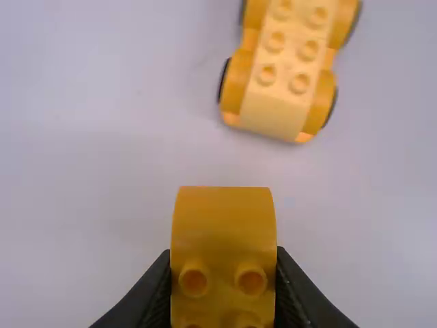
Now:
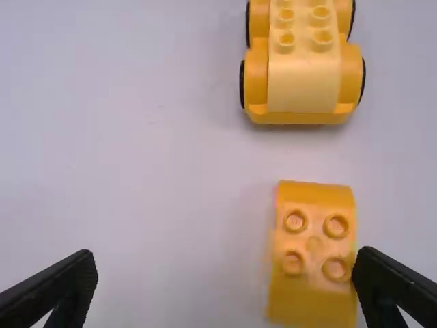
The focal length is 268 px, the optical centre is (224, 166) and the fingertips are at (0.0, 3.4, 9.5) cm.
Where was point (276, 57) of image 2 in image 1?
[255, 85]
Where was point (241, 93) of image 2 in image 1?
[219, 90]
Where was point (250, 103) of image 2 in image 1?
[224, 110]
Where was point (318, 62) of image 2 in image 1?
[290, 104]
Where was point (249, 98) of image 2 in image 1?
[224, 103]
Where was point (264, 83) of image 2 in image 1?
[240, 95]
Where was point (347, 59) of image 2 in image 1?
[318, 95]
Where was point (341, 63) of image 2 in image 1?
[310, 105]
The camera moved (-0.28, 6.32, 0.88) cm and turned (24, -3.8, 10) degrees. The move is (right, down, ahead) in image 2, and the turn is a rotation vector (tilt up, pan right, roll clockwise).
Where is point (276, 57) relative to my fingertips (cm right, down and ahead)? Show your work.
Match in image 1: (255, 85)
Lens distortion: small
Without the rotation = (255, 85) rotated by (-24, 3.8, -10) degrees = (267, 194)
Parallax in y = 194 - 57 = 137 px
Pixels from centre = 194 - 166 = 28 px
Depth = (focal length × move down - pixels from centre × move ahead) / parallax = (268 × 6.32 - 28 × 0.88) / 137 = (1693.76 - 24.64) / 137 = 1669.12 / 137 = 12.2 cm
Right of the camera = (x - centre x) × depth / focal length = (276 - 224) × 12.2 / 268 = 2.4 cm
Down from the camera = (y - centre y) × depth / focal length = (57 - 166) × 12.2 / 268 = -5.0 cm
From the fingertips = (right, down, depth) - fingertips = (2.4, -5.0, 12.2) - (0.0, 3.4, 9.5) = (2.4, -8.4, 2.7) cm
Between the fingers? no
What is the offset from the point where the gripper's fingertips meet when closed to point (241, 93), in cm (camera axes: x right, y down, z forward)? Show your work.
Match in image 1: (219, 90)
Lens distortion: small
Without the rotation = (219, 90) rotated by (-24, 3.8, -10) degrees = (234, 204)
Parallax in y = 204 - 93 = 111 px
Pixels from centre = 204 - 166 = 38 px
Depth = (focal length × move down - pixels from centre × move ahead) / parallax = (268 × 6.32 - 38 × 0.88) / 111 = (1693.76 - 33.44) / 111 = 1660.32 / 111 = 15.0 cm
Right of the camera = (x - centre x) × depth / focal length = (241 - 224) × 15.0 / 268 = 1.0 cm
Down from the camera = (y - centre y) × depth / focal length = (93 - 166) × 15.0 / 268 = -4.1 cm
From the fingertips = (right, down, depth) - fingertips = (1.0, -4.1, 15.0) - (0.0, 3.4, 9.5) = (1.0, -7.5, 5.5) cm
Between the fingers? no
